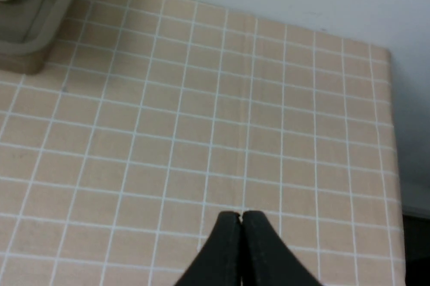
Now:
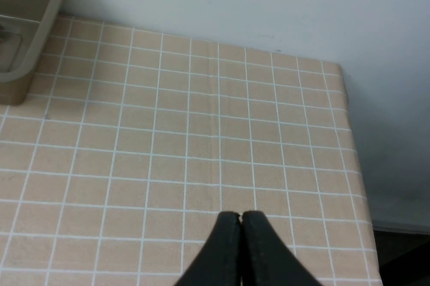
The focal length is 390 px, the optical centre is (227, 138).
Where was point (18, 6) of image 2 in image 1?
out of view
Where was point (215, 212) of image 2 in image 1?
[234, 208]
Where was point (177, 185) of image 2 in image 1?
[198, 175]
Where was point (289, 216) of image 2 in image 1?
[315, 217]
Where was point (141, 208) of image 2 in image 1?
[159, 198]
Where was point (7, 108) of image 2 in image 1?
[23, 77]
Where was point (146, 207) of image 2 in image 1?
[164, 197]
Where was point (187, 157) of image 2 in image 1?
[211, 145]
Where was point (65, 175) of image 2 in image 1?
[80, 156]
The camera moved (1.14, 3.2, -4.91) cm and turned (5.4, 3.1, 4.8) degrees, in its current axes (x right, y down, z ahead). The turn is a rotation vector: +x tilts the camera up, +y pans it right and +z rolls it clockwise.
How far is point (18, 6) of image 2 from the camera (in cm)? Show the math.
Same point in image 1: out of view, so can't triangulate
Estimated depth ≈ 60.0 cm
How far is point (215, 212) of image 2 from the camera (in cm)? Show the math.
Same point in image 1: (234, 208)
Lens distortion: small
Without the rotation = (234, 208) rotated by (-5.4, -3.1, -4.8) degrees = (220, 247)
Shift in y = 247 − 212 = 35 px
Pixels from centre = 247 − 138 = 109 px
Depth = (focal length × move down − pixels from centre × move ahead) / shift = (390 × 3.2 − 109 × (-4.91)) / 35 = (1248 − (-535.19)) / 35 = 1783.19 / 35 = 50.9 cm
